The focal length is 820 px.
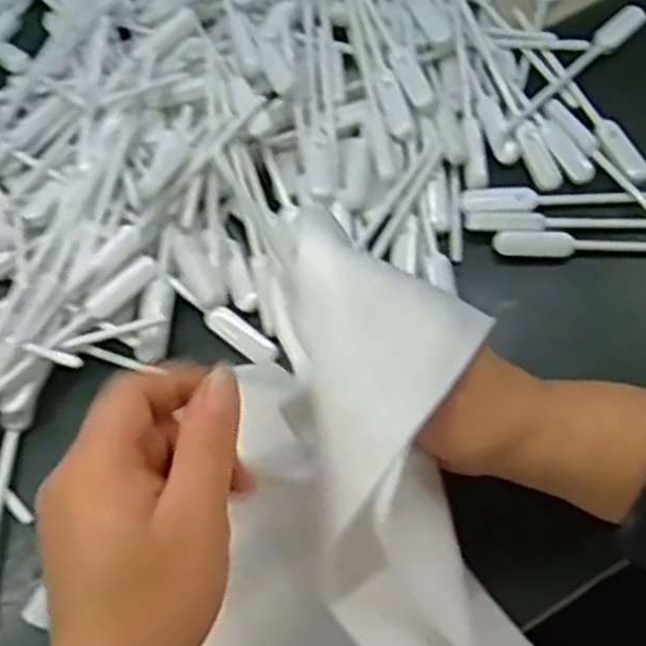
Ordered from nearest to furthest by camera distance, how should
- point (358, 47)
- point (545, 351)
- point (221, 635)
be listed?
point (221, 635) < point (545, 351) < point (358, 47)

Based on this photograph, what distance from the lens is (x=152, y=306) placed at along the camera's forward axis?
0.46m

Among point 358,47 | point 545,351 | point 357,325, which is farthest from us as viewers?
point 358,47

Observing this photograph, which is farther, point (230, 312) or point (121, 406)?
point (230, 312)

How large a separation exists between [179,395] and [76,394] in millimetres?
171

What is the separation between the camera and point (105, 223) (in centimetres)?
46.4

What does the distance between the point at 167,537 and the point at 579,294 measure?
28.2 centimetres

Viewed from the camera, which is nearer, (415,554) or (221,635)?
(415,554)

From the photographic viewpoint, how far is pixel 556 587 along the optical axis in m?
0.39

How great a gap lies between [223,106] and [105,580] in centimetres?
28.3

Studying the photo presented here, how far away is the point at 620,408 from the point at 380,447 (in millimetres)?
117

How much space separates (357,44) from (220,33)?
0.276 ft

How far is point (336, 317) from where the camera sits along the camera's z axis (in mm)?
337

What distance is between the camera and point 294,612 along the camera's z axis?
401 millimetres

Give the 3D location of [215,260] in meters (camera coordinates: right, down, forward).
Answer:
(-0.059, -0.034, 0.462)

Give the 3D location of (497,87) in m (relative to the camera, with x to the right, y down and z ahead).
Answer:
(0.107, -0.144, 0.498)

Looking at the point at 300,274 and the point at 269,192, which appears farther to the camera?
the point at 269,192

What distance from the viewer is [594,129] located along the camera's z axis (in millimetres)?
489

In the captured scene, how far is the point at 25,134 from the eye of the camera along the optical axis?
48.6cm

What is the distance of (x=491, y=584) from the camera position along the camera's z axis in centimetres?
40.2

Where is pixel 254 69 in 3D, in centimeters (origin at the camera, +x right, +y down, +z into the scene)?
(-4.0, -14.9, 48.7)

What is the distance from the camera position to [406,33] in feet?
1.65

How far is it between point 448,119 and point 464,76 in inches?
1.34
